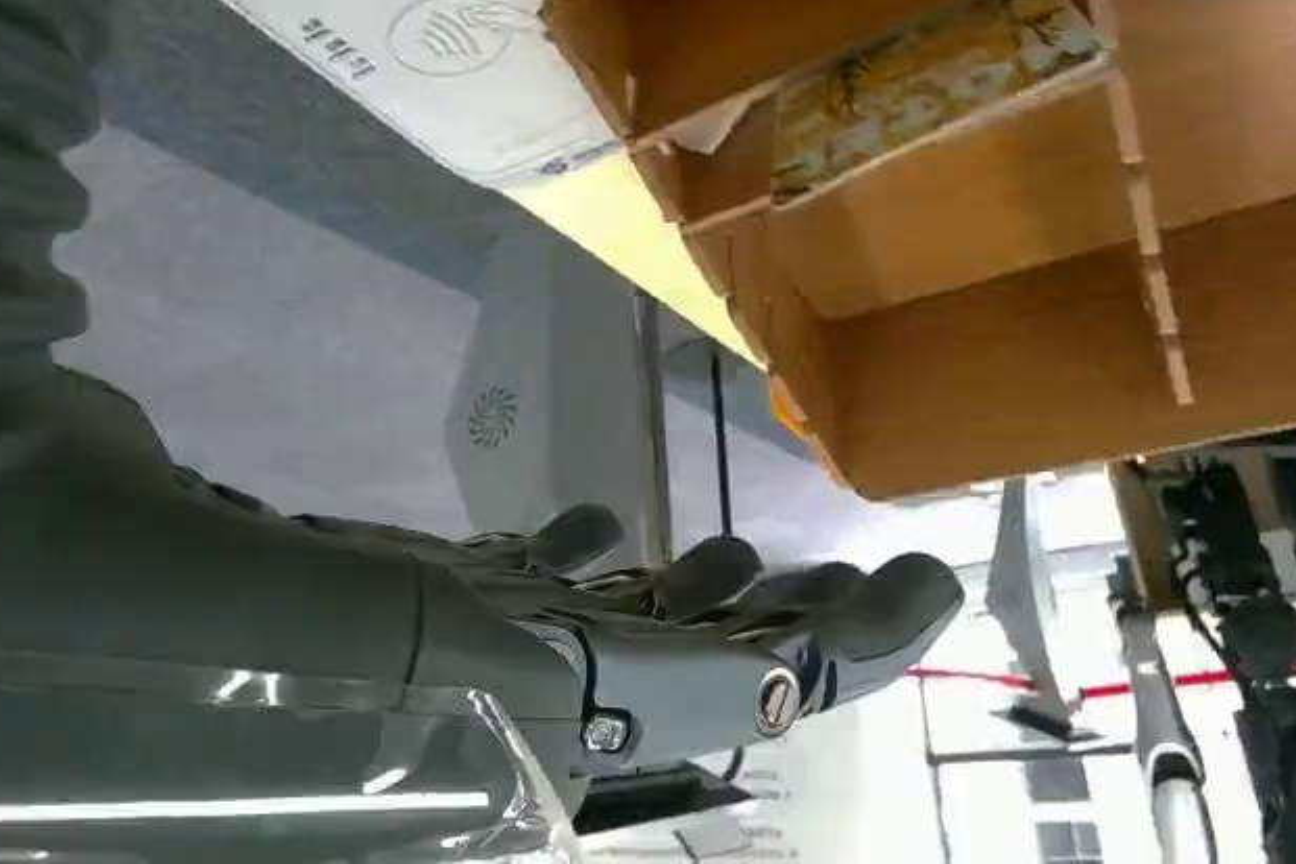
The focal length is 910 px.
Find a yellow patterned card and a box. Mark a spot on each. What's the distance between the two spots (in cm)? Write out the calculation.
Yellow patterned card: pixel (931, 61), depth ≈ 15.5 cm
Box: pixel (428, 40), depth ≈ 24.0 cm
Gap across the image ≈ 11.6 cm
Depth gap = 24.0 − 15.5 = 8.5 cm
Straight-line distance = √(gap across the image² + depth gap²) = √(11.6² + 8.5²) = 14.4 cm
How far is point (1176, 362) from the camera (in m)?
0.221
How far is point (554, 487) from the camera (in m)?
1.159
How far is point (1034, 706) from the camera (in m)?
3.209
